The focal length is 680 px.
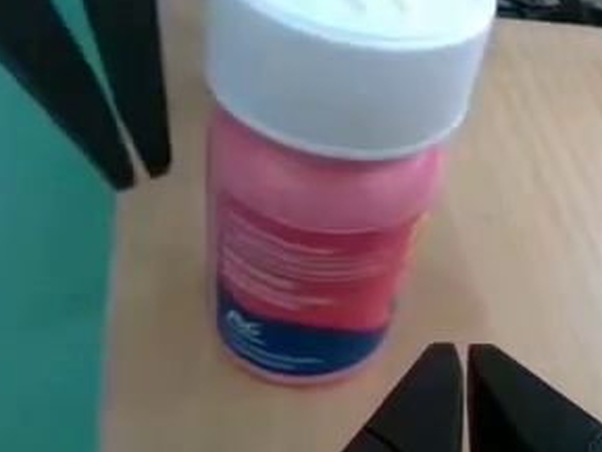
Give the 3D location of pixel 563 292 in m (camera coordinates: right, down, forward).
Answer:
(0.064, 0.016, 0.156)

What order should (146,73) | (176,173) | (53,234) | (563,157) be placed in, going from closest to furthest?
(146,73)
(176,173)
(563,157)
(53,234)

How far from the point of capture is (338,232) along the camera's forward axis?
102mm

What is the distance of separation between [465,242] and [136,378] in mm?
82

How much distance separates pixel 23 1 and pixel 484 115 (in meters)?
0.14

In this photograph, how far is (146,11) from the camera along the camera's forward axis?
11.3cm

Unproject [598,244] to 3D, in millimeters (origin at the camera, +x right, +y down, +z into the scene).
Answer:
(78, 5, 168)

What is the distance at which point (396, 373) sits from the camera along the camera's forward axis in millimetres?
136

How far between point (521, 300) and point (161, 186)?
8.9cm

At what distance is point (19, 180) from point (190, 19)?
0.19 metres

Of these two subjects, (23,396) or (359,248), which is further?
(23,396)

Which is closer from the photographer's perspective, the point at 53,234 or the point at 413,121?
the point at 413,121

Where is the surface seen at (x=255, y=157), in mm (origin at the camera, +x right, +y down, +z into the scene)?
(-6, -9, 96)

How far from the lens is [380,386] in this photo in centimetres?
13.4

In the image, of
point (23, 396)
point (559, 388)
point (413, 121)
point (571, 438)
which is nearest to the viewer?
point (571, 438)

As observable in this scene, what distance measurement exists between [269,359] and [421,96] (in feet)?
0.20

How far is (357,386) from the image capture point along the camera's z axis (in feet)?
0.44

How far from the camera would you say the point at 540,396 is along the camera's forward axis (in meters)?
0.08

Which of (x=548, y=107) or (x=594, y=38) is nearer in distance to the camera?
(x=548, y=107)

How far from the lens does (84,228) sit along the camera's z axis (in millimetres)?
349

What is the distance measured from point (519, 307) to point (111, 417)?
0.293ft

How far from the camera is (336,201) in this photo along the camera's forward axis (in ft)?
0.32

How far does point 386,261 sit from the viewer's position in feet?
0.36
